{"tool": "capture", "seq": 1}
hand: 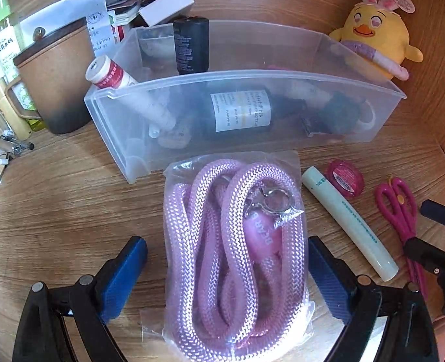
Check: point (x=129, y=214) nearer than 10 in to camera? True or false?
True.
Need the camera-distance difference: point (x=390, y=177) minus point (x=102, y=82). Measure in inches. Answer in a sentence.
From the viewpoint, point (x=390, y=177) is farther than point (x=102, y=82) by approximately 3.1 in.
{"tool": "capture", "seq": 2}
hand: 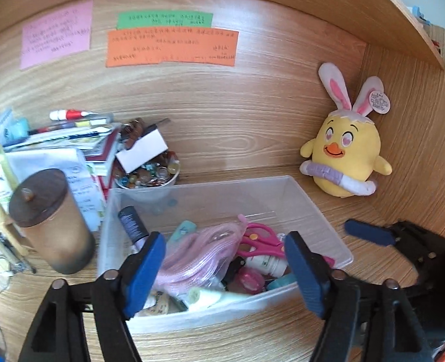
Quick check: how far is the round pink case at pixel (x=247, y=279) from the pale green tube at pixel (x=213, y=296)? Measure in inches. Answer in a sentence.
distance from the round pink case at pixel (x=247, y=279) to the pale green tube at pixel (x=213, y=296) is roughly 2.9 in
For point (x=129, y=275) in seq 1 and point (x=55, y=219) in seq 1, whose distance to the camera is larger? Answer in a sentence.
Of the pair point (x=129, y=275) in seq 1 and point (x=55, y=219) in seq 1, the one farther out is point (x=55, y=219) in seq 1.
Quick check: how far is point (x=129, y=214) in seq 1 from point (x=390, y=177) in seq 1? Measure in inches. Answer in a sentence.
The straight-line distance between point (x=129, y=214) in seq 1 and point (x=390, y=177) in seq 1 is 9.5 in.
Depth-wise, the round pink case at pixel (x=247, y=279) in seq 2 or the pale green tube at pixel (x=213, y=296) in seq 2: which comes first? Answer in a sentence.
Out of the round pink case at pixel (x=247, y=279) in seq 2 and the pale green tube at pixel (x=213, y=296) in seq 2, closest to the camera is the pale green tube.
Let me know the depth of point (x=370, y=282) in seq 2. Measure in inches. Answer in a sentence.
The camera sees point (x=370, y=282) in seq 2 at a depth of 8.7 in.
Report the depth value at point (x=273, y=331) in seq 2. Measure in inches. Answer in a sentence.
The distance from the camera to point (x=273, y=331) in seq 2 is 6.9 in.
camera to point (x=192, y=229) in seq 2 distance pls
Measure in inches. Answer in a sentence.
Point (x=192, y=229) in seq 2 has a depth from the camera of 10.4 in.
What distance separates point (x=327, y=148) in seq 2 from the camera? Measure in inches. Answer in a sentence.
Point (x=327, y=148) in seq 2 appears at a camera distance of 13.7 in.
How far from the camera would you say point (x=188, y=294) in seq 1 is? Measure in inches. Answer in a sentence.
The estimated depth of point (x=188, y=294) in seq 1 from the camera is 3.1 in.
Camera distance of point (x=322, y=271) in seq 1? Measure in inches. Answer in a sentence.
Judging by eye, point (x=322, y=271) in seq 1 is 3.2 in from the camera.
